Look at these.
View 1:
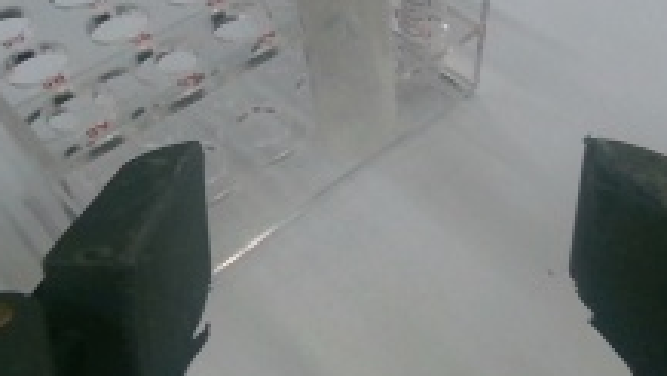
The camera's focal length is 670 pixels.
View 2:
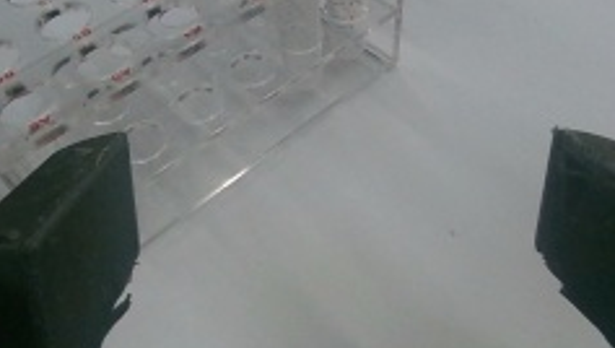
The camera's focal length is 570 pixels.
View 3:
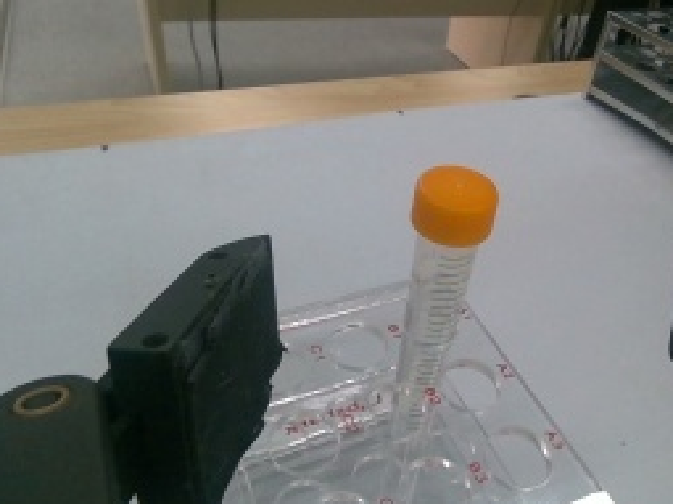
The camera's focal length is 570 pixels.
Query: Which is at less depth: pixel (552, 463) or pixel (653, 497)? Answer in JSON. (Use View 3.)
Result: {"result": "pixel (552, 463)"}
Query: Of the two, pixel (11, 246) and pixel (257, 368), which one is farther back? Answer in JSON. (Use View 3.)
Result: {"result": "pixel (11, 246)"}
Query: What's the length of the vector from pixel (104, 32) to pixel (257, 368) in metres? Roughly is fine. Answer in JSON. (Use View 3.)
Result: {"result_m": 2.42}
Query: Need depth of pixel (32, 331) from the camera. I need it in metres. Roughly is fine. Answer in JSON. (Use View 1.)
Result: {"result_m": 0.07}
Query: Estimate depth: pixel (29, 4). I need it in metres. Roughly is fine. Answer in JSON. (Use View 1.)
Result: {"result_m": 0.19}
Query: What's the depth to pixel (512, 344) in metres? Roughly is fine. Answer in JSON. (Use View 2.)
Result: {"result_m": 0.17}
